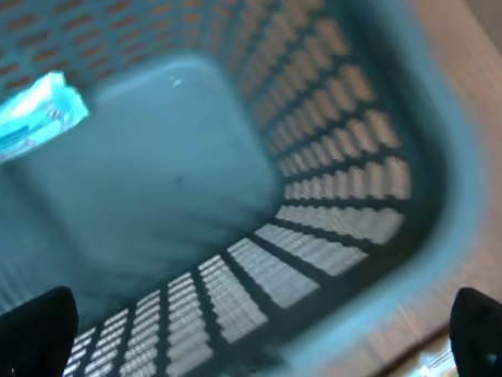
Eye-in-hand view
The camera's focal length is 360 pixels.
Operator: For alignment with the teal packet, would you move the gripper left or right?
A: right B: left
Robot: B
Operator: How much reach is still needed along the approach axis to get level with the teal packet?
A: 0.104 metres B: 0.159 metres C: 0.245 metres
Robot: C
